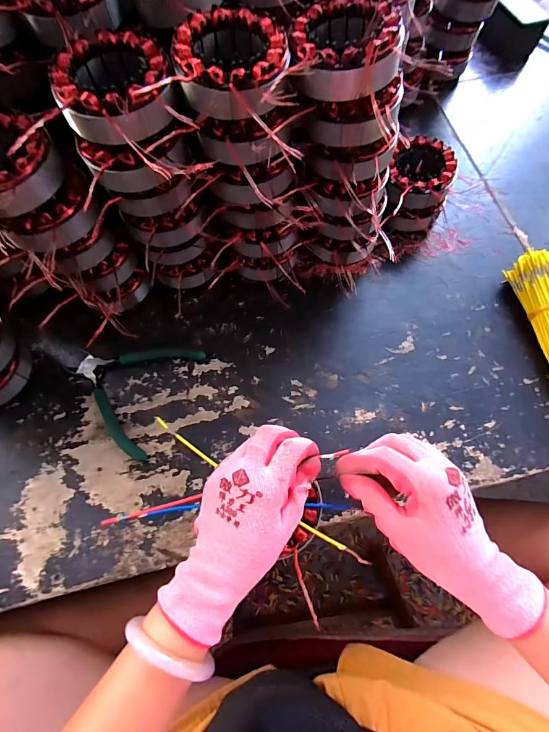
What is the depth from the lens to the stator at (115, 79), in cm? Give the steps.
Opposite edges: (51, 88), (173, 88)
Actual size across the line of sight: about 9.2 cm
Apparent size = 173 - 51 = 122 px
Focal length: about 360 px
Distance = focal length * actual size / apparent size = 360 * 9.2 / 122 = 27.1 cm
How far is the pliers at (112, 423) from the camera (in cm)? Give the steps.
Opposite edges: (80, 362), (203, 362)
Actual size across the line of sight: about 13.7 cm
Apparent size = 203 - 80 = 123 px
Distance = focal length * actual size / apparent size = 360 * 13.7 / 123 = 40.1 cm
